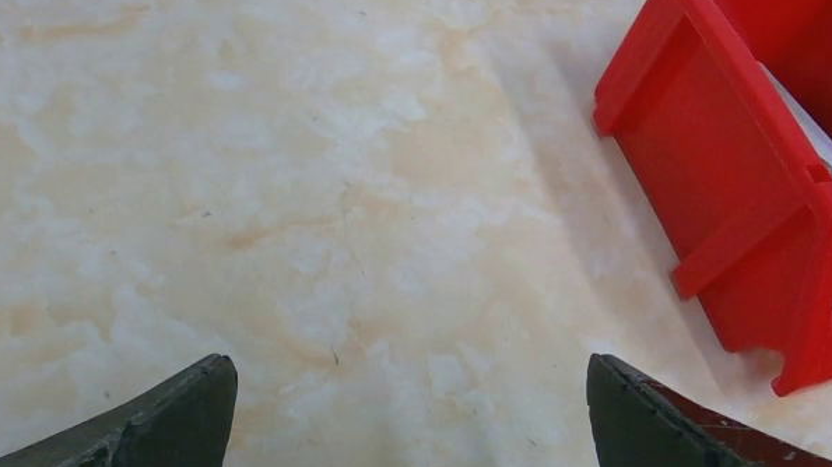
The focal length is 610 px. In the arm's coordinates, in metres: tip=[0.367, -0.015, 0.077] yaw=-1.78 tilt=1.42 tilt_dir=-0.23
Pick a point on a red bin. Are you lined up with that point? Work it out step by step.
Red bin: pixel (817, 17)
Going straight down, the gripper lands at: (385, 449)
Offset right in the image: about 0.195 m
Offset up in the image: about 0.199 m
Image right, in the arm's axes = (cos(yaw), sin(yaw)) = (cos(-1.78), sin(-1.78)) = (-0.208, -0.978)
Image up, in the arm's axes = (-sin(yaw), cos(yaw)) = (0.978, -0.208)
Move = offset right * image right + offset up * image up = 0.195 * (-0.208, -0.978) + 0.199 * (0.978, -0.208) = (0.154, -0.232) m
Target = tip + move = (0.367, -0.015) + (0.154, -0.232) = (0.521, -0.247) m
Length of the move = sqrt(0.154^2 + (-0.232)^2) = 0.278 m
Lined up (within 0.02 m)? 0.278 >= 0.02, so no
